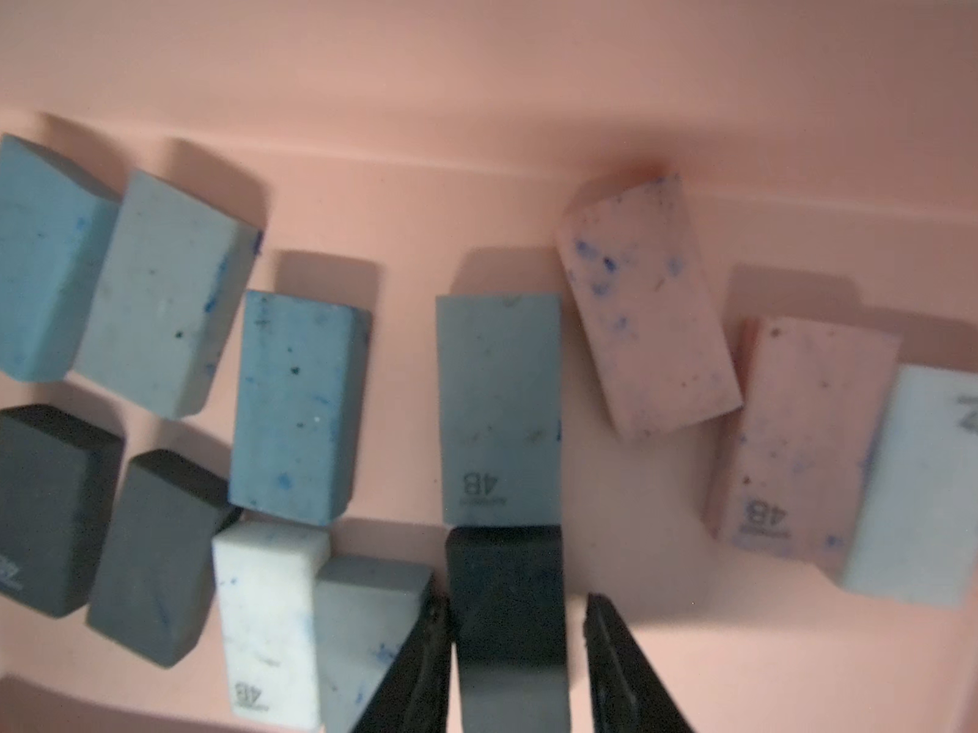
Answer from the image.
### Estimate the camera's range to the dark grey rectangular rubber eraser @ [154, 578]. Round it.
10 cm.

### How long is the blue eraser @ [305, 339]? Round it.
I'd put the blue eraser @ [305, 339] at 5 cm.

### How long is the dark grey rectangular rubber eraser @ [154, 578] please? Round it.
5 cm, roughly.

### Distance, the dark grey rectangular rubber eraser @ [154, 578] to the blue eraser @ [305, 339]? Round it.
Around 7 cm.

